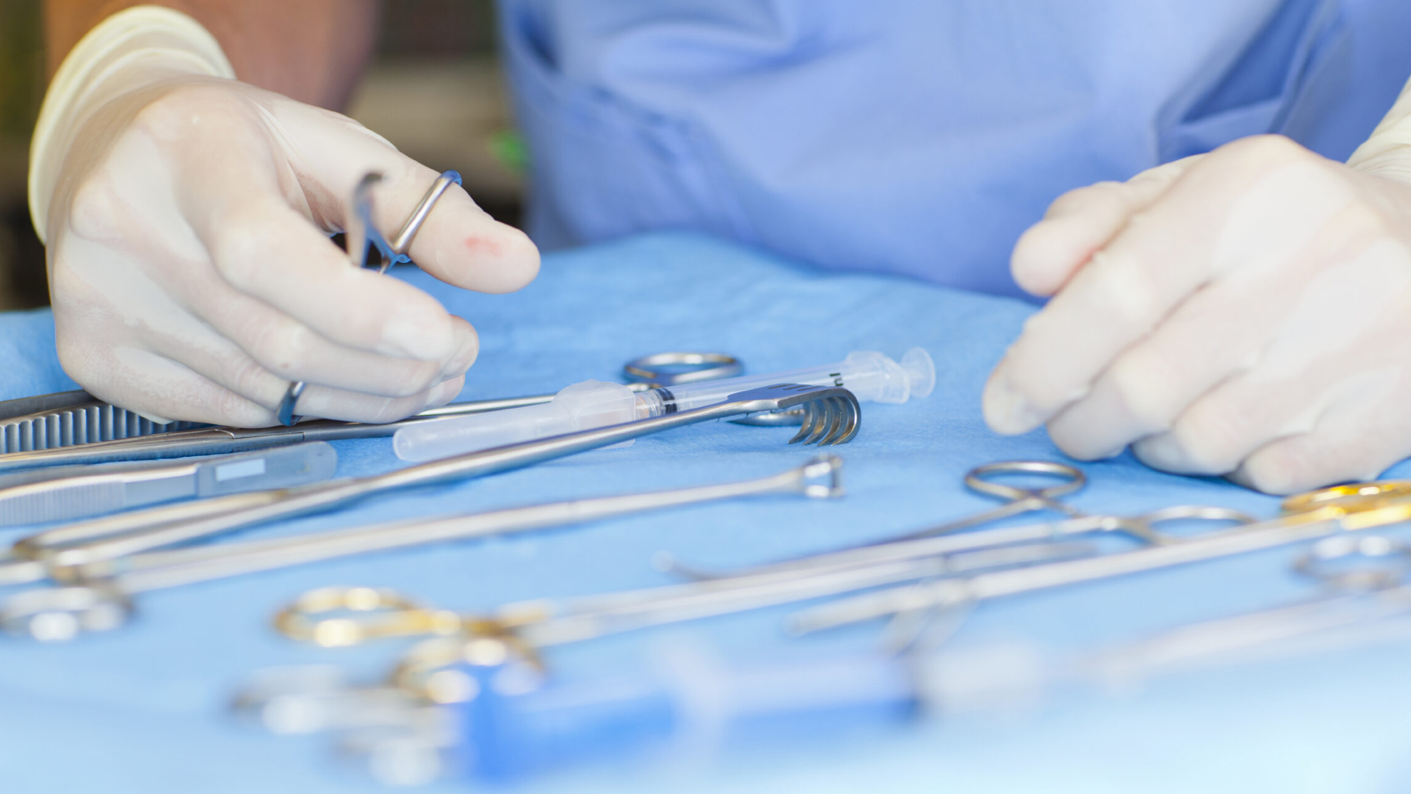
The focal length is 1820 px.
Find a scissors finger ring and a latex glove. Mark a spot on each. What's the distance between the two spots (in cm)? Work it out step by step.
Scissors finger ring: pixel (1023, 491), depth ~ 40.8 cm
Latex glove: pixel (240, 241), depth ~ 41.4 cm
Gap in the image plane ~ 18.7 cm
Depth gap = 41.4 - 40.8 = 0.6 cm
Total distance = sqrt(gap in the image plane**2 + depth gap**2) = sqrt(18.7**2 + 0.6**2) = 18.7 cm
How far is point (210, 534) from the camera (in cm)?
36.6
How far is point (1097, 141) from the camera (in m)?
0.56
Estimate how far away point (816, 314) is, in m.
0.58
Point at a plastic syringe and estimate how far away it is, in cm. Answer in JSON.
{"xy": [656, 402], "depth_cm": 46.0}
